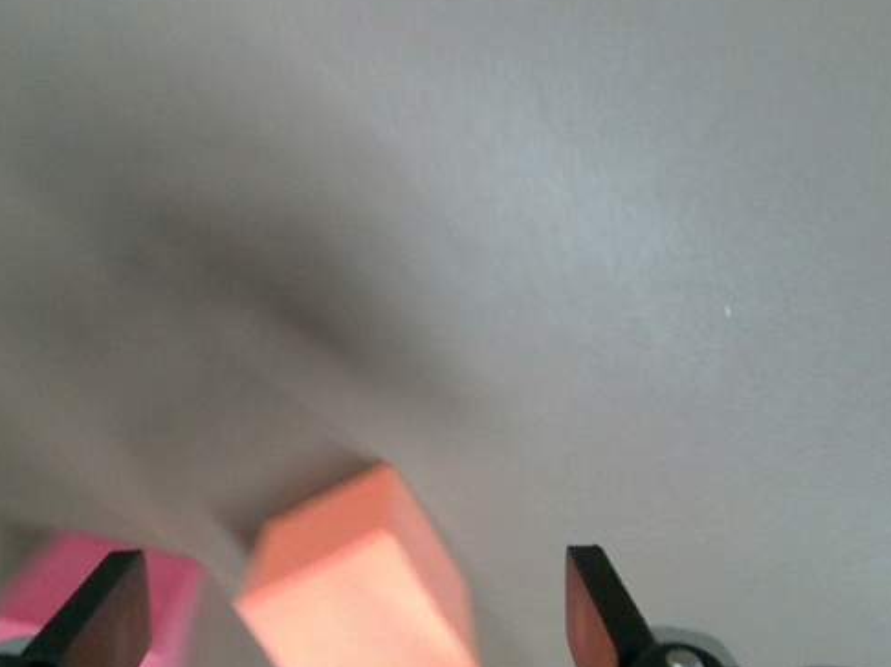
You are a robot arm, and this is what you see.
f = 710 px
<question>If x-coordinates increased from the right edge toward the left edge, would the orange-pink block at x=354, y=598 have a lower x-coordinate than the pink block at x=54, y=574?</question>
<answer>Yes.</answer>
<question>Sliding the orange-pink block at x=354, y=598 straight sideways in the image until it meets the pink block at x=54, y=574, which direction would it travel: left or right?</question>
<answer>Left.</answer>
